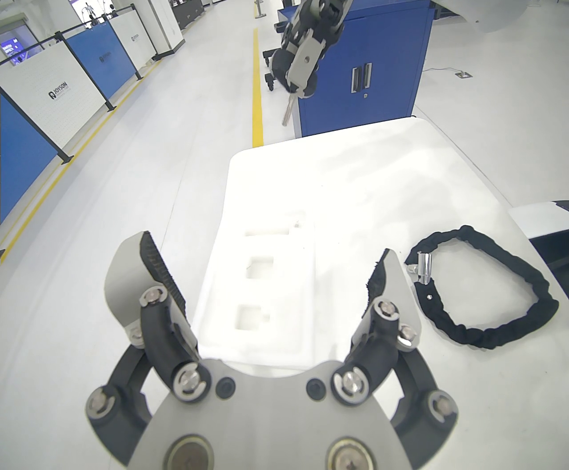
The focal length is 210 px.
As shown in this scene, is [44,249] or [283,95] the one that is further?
[283,95]

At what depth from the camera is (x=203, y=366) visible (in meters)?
0.064

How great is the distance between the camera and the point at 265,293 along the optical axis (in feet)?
1.208

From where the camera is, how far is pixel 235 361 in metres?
0.307

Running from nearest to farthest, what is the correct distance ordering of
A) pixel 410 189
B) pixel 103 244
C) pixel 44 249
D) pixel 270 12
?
pixel 410 189
pixel 103 244
pixel 44 249
pixel 270 12

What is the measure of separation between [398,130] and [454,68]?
8.345 feet

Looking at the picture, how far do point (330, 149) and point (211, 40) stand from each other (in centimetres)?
616.1

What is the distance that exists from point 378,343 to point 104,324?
1.497m

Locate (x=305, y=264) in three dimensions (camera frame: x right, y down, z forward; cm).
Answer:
(5.8, 4.6, 38.2)

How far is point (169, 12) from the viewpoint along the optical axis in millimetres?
4448

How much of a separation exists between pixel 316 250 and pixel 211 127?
224.8cm

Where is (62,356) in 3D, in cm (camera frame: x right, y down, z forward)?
(-115.5, 64.5, 106.8)

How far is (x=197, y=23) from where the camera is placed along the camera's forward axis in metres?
5.807

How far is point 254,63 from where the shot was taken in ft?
10.122

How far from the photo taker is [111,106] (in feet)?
11.391

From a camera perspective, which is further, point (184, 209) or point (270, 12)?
point (270, 12)

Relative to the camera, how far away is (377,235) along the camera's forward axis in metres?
0.418

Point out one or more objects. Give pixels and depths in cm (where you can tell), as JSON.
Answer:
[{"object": "key", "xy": [289, 111]}, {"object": "lock", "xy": [489, 302], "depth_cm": 30.6}]
